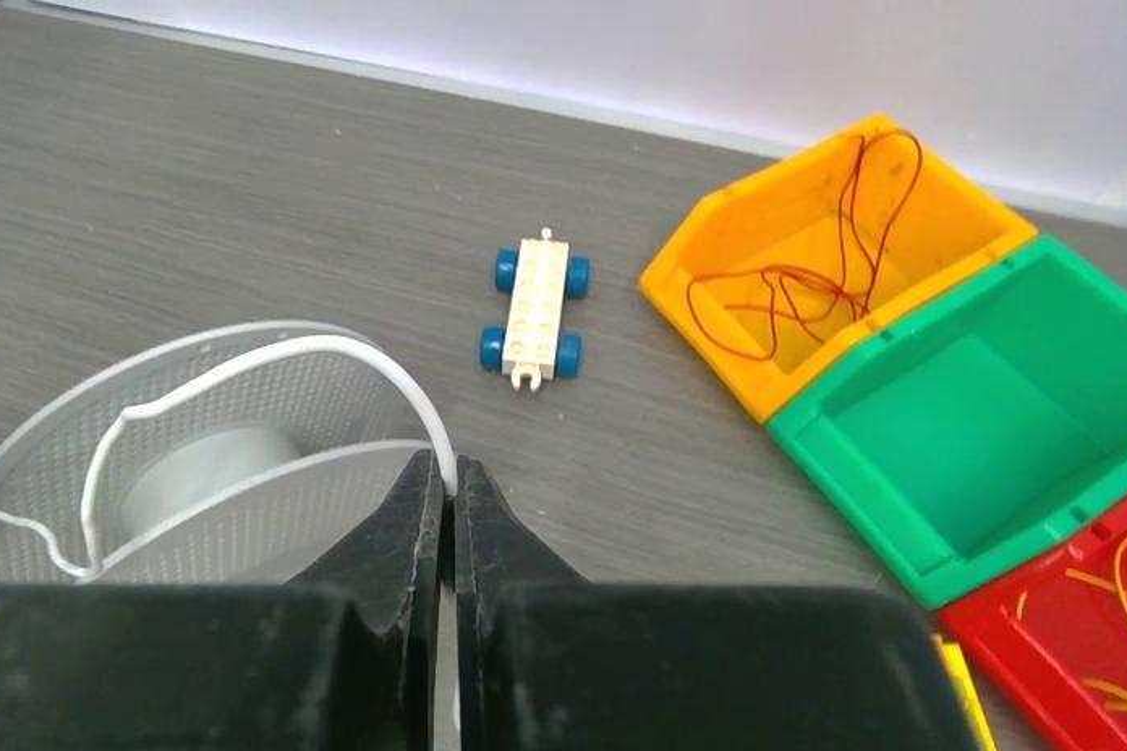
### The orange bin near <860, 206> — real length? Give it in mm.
About 184 millimeters, I think.

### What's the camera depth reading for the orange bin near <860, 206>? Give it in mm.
Close to 467 millimeters.

